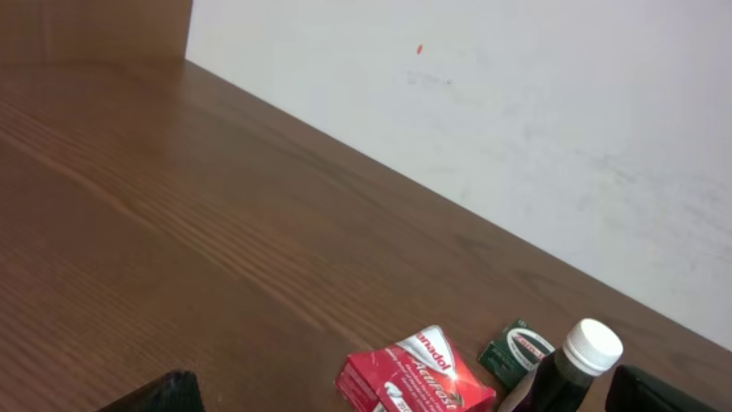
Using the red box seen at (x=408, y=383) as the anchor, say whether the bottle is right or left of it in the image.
right

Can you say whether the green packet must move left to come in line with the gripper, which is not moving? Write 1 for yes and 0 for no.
1

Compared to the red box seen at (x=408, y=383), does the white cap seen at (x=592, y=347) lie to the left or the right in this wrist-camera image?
right

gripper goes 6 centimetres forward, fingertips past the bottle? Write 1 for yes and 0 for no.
0

